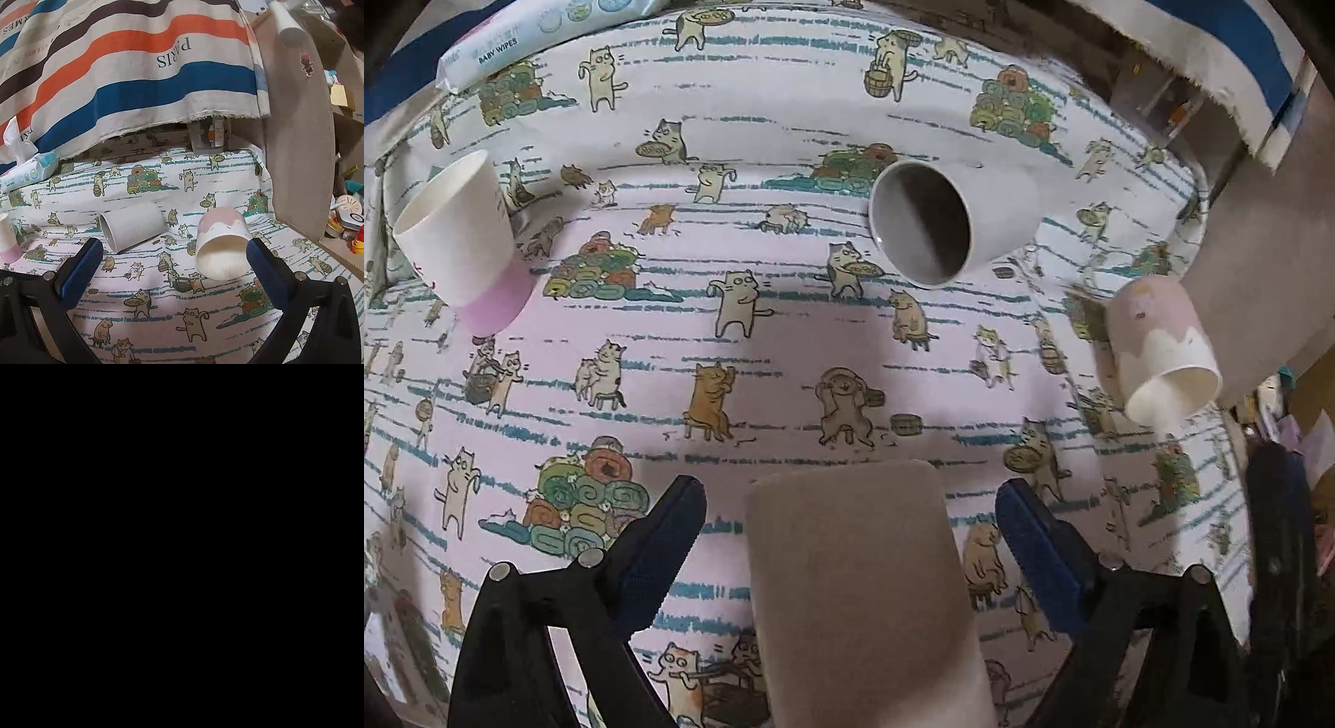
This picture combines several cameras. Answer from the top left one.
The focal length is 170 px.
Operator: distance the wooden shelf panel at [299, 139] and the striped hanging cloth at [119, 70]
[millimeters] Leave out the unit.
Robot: 386
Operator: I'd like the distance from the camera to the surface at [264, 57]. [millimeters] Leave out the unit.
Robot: 294
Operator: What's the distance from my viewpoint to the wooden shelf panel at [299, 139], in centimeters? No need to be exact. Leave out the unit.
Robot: 28
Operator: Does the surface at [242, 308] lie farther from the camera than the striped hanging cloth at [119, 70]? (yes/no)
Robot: no
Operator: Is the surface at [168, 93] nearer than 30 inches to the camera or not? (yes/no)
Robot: yes
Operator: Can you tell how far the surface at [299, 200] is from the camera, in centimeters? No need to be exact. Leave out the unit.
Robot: 30
